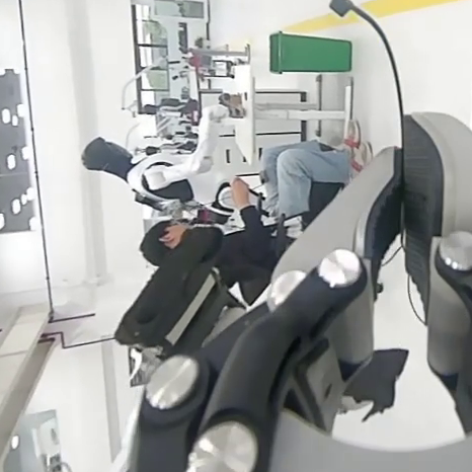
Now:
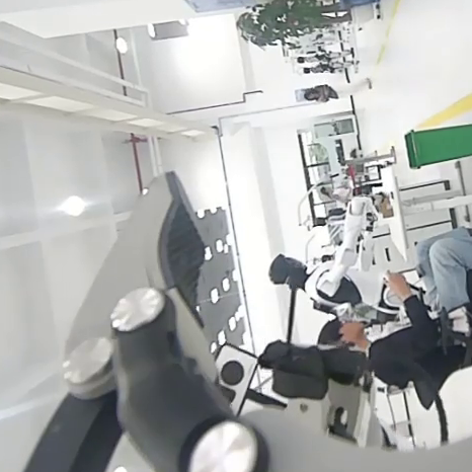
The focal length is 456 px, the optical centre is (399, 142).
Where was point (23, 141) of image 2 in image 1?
out of view
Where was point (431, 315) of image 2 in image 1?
[267, 221]
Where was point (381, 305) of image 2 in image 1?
[214, 205]
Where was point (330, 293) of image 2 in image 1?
[156, 187]
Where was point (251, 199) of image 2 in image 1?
[58, 67]
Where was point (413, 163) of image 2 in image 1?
[275, 67]
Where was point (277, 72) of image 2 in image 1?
out of view
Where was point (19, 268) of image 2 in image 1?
out of view
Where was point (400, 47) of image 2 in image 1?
out of view
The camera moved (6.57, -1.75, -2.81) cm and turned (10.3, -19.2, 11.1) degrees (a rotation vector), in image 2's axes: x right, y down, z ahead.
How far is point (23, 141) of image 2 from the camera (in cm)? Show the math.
Same point in image 1: out of view, so can't triangulate
Estimated depth ≈ 535.4 cm
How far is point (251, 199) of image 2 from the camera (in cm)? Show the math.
Same point in image 1: (58, 67)
Lens distortion: small
Without the rotation = (58, 67) rotated by (-10.3, 19.2, -11.1) degrees = (255, 198)
Parallax in x = 255 - 251 = 4 px, too small to triangulate
Estimated depth ≈ 719.3 cm
